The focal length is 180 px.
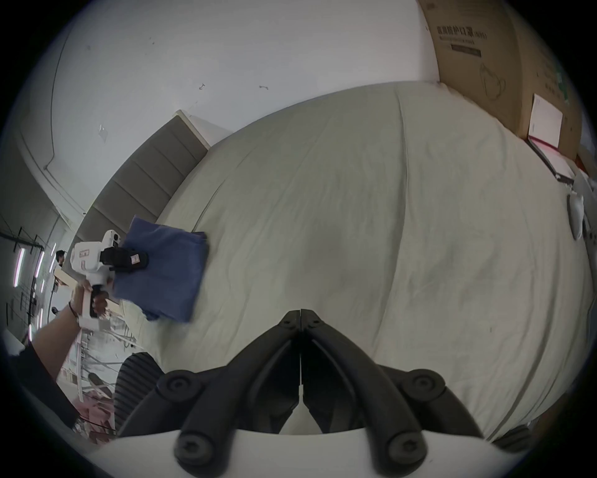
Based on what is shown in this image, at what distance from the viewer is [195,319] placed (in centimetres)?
25.8

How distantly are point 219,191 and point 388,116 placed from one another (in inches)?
20.56

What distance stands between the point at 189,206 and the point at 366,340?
25.37 inches

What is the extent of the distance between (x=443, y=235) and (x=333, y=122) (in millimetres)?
437

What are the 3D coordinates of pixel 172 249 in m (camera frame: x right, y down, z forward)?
(-0.259, 0.020, 0.305)

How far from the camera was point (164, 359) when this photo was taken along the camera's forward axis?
0.236 metres

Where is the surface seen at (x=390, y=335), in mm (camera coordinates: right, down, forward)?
(93, 98, 146)

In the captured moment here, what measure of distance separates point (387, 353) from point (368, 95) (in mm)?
779

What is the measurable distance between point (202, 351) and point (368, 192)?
0.363 m

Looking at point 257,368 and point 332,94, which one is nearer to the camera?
point 257,368

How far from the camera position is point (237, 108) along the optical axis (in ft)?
2.705

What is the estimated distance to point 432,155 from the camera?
0.769ft

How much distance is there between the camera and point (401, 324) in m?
0.147

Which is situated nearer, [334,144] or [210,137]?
[334,144]

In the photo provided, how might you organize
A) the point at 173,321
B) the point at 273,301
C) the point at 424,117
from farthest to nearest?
1. the point at 424,117
2. the point at 173,321
3. the point at 273,301

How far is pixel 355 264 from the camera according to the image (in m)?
0.203

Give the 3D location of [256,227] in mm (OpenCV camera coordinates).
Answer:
(-75, -21, 313)

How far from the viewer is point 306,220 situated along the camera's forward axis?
0.273 meters

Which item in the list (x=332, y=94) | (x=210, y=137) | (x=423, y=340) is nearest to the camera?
(x=423, y=340)

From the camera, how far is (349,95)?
1.825 feet

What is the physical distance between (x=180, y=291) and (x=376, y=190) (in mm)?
393

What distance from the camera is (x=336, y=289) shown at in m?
0.197

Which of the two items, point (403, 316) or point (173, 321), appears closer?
point (403, 316)
